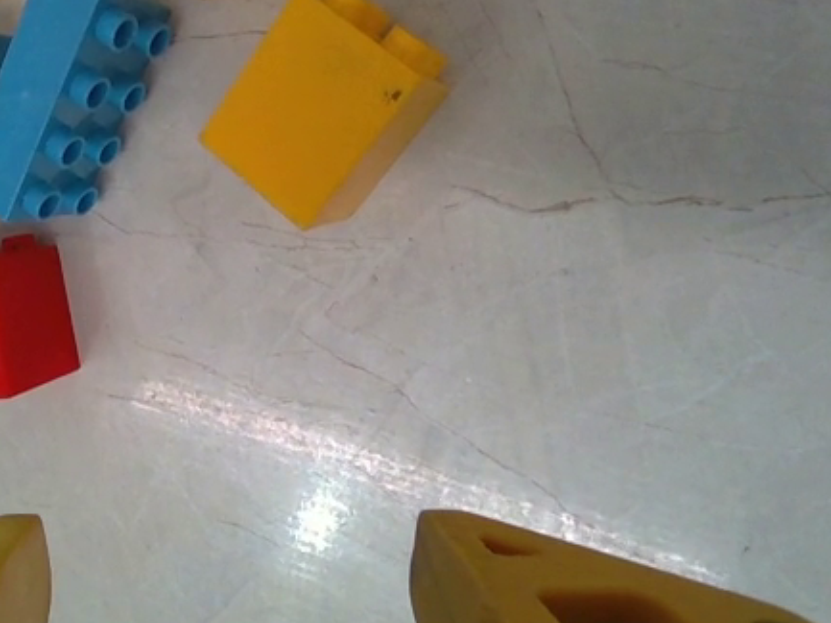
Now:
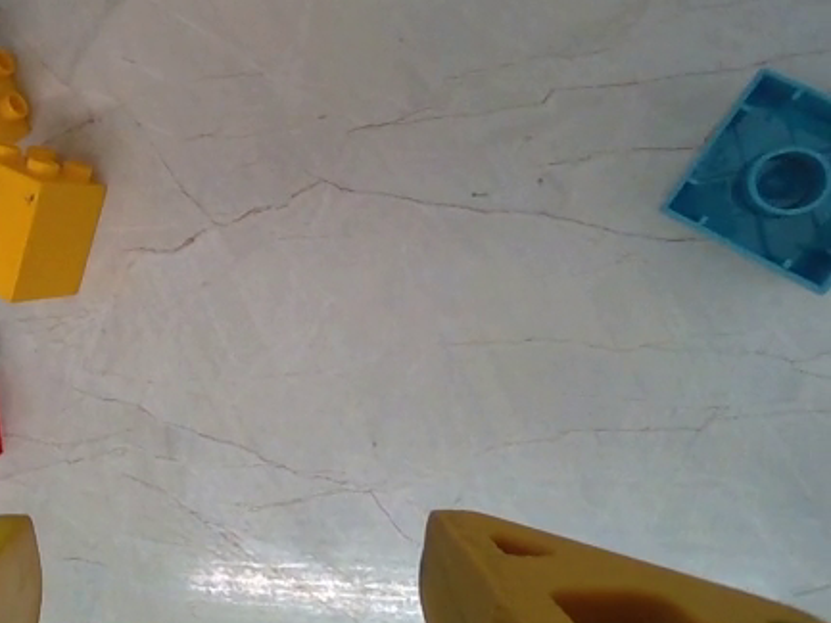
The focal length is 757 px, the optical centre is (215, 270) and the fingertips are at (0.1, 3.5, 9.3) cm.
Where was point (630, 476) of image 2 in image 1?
out of view
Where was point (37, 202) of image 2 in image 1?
[400, 103]
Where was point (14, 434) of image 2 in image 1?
[190, 357]
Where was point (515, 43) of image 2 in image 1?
out of view
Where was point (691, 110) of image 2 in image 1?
out of view
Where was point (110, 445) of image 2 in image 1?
[334, 419]
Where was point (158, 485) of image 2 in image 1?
[388, 485]
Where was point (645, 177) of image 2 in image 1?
out of view
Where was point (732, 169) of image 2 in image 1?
out of view
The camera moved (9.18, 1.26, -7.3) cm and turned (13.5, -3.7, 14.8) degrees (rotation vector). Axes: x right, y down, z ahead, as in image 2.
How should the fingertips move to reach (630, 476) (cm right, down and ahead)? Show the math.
Match in image 1: out of view, so can't triangulate
Depth ~ 17.6 cm
Right of the camera ~ 9.8 cm
Down from the camera ~ 4.8 cm
Offset = (right, down, depth) - fingertips = (9.8, 4.8, 17.6) - (0.1, 3.5, 9.3) = (9.7, 1.3, 8.3) cm
Would the fingertips close on that exact spot? no
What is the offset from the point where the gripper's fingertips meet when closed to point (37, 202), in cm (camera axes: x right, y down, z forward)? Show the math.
Match in image 1: (400, 103)
Lens distortion: small
With the camera's turn undone = (400, 103) rotated by (-13.5, 3.7, -14.8) degrees = (420, 234)
Shift in x = 420 - 37 = 383 px
Pixels from centre = 420 - 215 = 205 px
Depth = (focal length * move right - pixels from centre * move ahead) / shift = (757 * 9.18 - 205 * (-7.3)) / 383 = (6949.26 - (-1496.5)) / 383 = 8445.76 / 383 = 22.1 cm
Right of the camera = (x - centre x) * depth / focal length = (37 - 215) * 22.1 / 757 = -5.2 cm
Down from the camera = (y - centre y) * depth / focal length = (202 - 270) * 22.1 / 757 = -2.0 cm
Offset = (right, down, depth) - fingertips = (-5.2, -2.0, 22.1) - (0.1, 3.5, 9.3) = (-5.3, -5.5, 12.8) cm
Would the fingertips close on that exact spot? no
